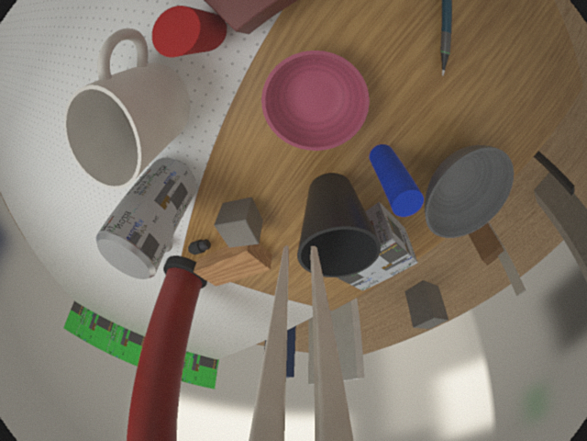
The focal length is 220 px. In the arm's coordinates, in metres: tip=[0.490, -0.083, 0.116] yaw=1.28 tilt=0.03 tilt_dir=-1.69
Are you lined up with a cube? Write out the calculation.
Cube: at (239, 222)
Going straight down, the gripper lands at: (301, 148)
Offset right in the picture ≈ -0.063 m
Offset up in the picture ≈ -0.066 m
Picture right, in the arm's axes = (cos(yaw), sin(yaw)) = (cos(1.28), sin(1.28)) = (0.287, 0.958)
Picture up, in the arm's axes = (-sin(yaw), cos(yaw)) = (-0.958, 0.287)
Move = offset right * picture right + offset up * picture up = -0.063 * (0.287, 0.958) + (-0.066) * (-0.958, 0.287) = (0.045, -0.079) m
Goal = tip + move = (0.490, -0.083) + (0.045, -0.079) = (0.535, -0.162) m
Distance to move = sqrt(0.045^2 + (-0.079)^2) = 0.091 m
Lined up (within 0.02 m)? 0.091 >= 0.02, so no
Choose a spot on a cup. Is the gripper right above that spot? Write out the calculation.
Cup: at (334, 214)
Going straight down, the gripper lands at: (301, 148)
Offset right in the picture ≈ 0.027 m
Offset up in the picture ≈ -0.020 m
Picture right, in the arm's axes = (cos(yaw), sin(yaw)) = (cos(1.28), sin(1.28)) = (0.287, 0.958)
Picture up, in the arm's axes = (-sin(yaw), cos(yaw)) = (-0.958, 0.287)
Move = offset right * picture right + offset up * picture up = 0.027 * (0.287, 0.958) + (-0.020) * (-0.958, 0.287) = (0.027, 0.020) m
Goal = tip + move = (0.490, -0.083) + (0.027, 0.020) = (0.517, -0.063) m
Distance to move = sqrt(0.027^2 + 0.020^2) = 0.034 m
Lined up (within 0.02 m)? 0.034 >= 0.02, so no
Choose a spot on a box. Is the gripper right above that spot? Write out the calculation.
Box: at (391, 250)
Going straight down, the gripper lands at: (301, 148)
Offset right in the picture ≈ 0.100 m
Offset up in the picture ≈ -0.083 m
Picture right, in the arm's axes = (cos(yaw), sin(yaw)) = (cos(1.28), sin(1.28)) = (0.287, 0.958)
Picture up, in the arm's axes = (-sin(yaw), cos(yaw)) = (-0.958, 0.287)
Move = offset right * picture right + offset up * picture up = 0.100 * (0.287, 0.958) + (-0.083) * (-0.958, 0.287) = (0.108, 0.072) m
Goal = tip + move = (0.490, -0.083) + (0.108, 0.072) = (0.598, -0.011) m
Distance to move = sqrt(0.108^2 + 0.072^2) = 0.130 m
Lined up (within 0.02 m)? 0.130 >= 0.02, so no
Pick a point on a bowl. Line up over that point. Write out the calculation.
Bowl: at (315, 100)
Going straight down, the gripper lands at: (301, 148)
Offset right in the picture ≈ 0.011 m
Offset up in the picture ≈ 0.049 m
Picture right, in the arm's axes = (cos(yaw), sin(yaw)) = (cos(1.28), sin(1.28)) = (0.287, 0.958)
Picture up, in the arm's axes = (-sin(yaw), cos(yaw)) = (-0.958, 0.287)
Move = offset right * picture right + offset up * picture up = 0.011 * (0.287, 0.958) + 0.049 * (-0.958, 0.287) = (-0.044, 0.025) m
Goal = tip + move = (0.490, -0.083) + (-0.044, 0.025) = (0.446, -0.058) m
Distance to move = sqrt((-0.044)^2 + 0.025^2) = 0.051 m
Lined up to begin with (within 0.02 m)? 0.051 >= 0.02, so no
